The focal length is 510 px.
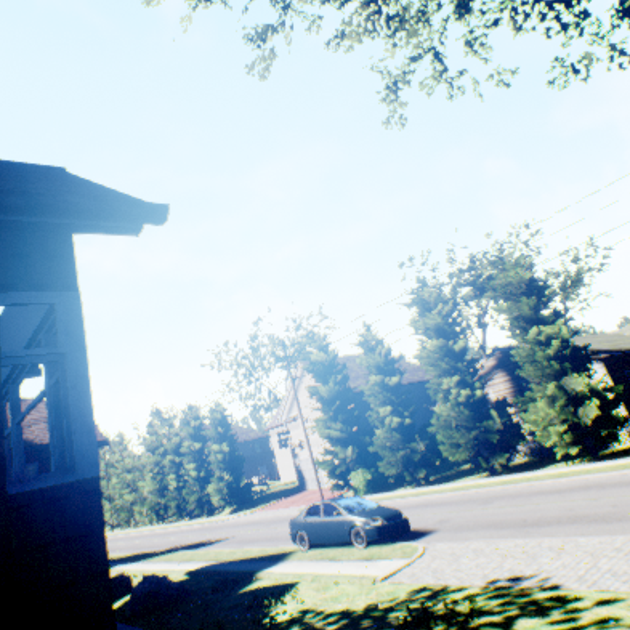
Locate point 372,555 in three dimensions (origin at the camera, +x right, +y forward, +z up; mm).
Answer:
(1602, 16924, -7186)

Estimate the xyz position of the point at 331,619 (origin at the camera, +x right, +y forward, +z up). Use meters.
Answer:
(0.23, 11.96, -6.43)

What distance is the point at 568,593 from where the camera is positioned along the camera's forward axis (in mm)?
10374

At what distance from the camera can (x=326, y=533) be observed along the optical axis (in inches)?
771

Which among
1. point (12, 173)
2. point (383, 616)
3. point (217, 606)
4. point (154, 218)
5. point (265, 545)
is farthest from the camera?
point (265, 545)

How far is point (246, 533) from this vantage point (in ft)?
106

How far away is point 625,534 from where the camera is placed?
519 inches

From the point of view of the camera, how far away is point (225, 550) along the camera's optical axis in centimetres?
2595

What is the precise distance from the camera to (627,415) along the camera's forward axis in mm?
29289

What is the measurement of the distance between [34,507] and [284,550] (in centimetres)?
1964

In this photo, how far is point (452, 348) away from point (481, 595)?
21622 mm

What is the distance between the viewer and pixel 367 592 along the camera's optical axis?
13.4 m

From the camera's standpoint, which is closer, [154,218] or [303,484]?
[154,218]

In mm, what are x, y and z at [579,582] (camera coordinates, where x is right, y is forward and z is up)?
(4750, 10776, -4820)

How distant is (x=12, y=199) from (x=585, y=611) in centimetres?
1035

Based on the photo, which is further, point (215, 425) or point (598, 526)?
point (215, 425)

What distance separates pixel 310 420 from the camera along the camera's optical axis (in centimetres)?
5180

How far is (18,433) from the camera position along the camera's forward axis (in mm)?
6419

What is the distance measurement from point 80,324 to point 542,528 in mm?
15004

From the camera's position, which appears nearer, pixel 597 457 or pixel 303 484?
pixel 597 457

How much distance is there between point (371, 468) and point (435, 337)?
1069 centimetres

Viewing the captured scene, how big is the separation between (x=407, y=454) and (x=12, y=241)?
3255 centimetres

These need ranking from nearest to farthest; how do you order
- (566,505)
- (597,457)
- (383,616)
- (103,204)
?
(103,204)
(383,616)
(566,505)
(597,457)
